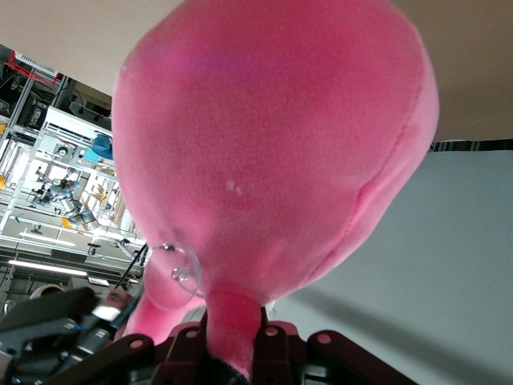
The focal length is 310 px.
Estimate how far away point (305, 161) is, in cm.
11.3
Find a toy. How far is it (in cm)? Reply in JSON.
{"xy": [272, 137], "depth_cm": 11.2}
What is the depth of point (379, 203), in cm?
12.4
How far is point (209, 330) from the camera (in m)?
0.12
